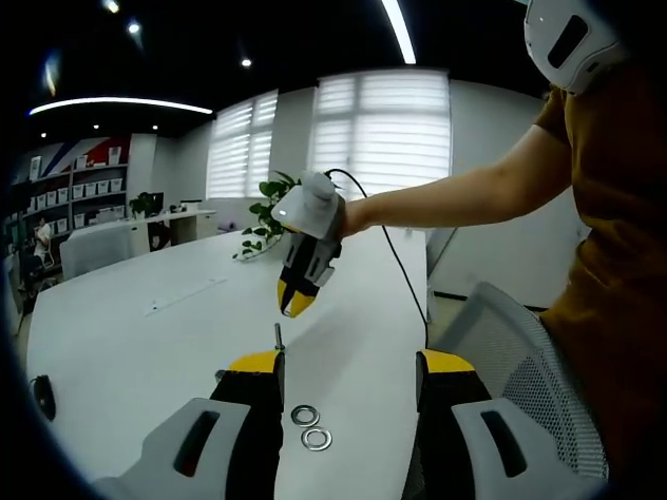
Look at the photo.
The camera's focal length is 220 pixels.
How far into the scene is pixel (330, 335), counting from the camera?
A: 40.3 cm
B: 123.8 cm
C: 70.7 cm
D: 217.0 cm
A
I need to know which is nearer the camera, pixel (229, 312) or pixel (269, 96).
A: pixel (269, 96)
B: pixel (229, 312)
B
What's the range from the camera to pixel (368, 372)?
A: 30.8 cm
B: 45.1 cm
A
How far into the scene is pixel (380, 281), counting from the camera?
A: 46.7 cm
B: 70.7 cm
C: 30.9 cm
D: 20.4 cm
B
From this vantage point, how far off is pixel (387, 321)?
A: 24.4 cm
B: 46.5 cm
B
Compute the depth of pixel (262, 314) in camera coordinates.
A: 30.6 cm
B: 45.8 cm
B
